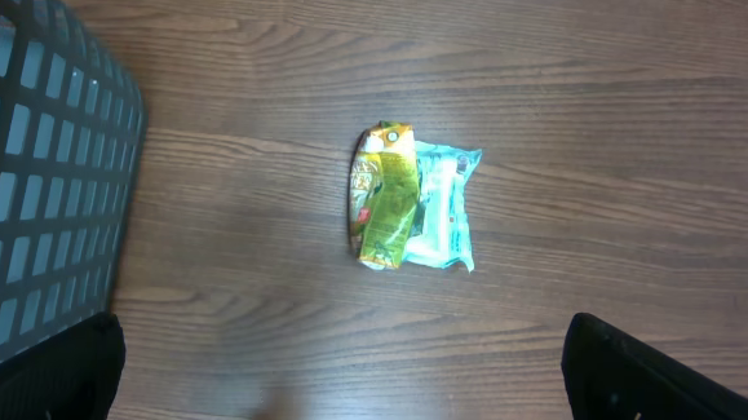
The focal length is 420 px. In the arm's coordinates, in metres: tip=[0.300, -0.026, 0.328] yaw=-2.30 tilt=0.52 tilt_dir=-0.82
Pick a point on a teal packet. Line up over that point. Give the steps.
Teal packet: at (439, 243)
Going straight down, the gripper lands at: (316, 242)
Offset right in the picture ≈ 0.117 m
Offset up in the picture ≈ 0.003 m
Picture right, in the arm's axes = (cos(yaw), sin(yaw)) = (cos(-2.30), sin(-2.30)) = (-0.666, -0.746)
Picture up, in the arm's axes = (-sin(yaw), cos(yaw)) = (0.746, -0.666)
Move = offset right × picture right + offset up × picture up = 0.117 × (-0.666, -0.746) + 0.003 × (0.746, -0.666) = (-0.076, -0.089) m
New position = tip + move = (0.300, -0.026) + (-0.076, -0.089) = (0.224, -0.115) m
Distance to move = √((-0.076)² + (-0.089)²) = 0.117 m
Lined up to begin with (within 0.02 m)? 0.117 ≥ 0.02, so no
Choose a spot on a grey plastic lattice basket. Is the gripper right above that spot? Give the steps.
Grey plastic lattice basket: at (34, 120)
Going straight down, the gripper lands at: (316, 242)
Offset right in the picture ≈ -0.160 m
Offset up in the picture ≈ 0.078 m
Picture right, in the arm's axes = (cos(yaw), sin(yaw)) = (cos(-2.30), sin(-2.30)) = (-0.666, -0.746)
Picture up, in the arm's axes = (-sin(yaw), cos(yaw)) = (0.746, -0.666)
Move = offset right × picture right + offset up × picture up = -0.160 × (-0.666, -0.746) + 0.078 × (0.746, -0.666) = (0.165, 0.067) m
New position = tip + move = (0.300, -0.026) + (0.165, 0.067) = (0.465, 0.041) m
Distance to move = √(0.165² + 0.067²) = 0.178 m
Lined up (within 0.02 m)? 0.178 ≥ 0.02, so no
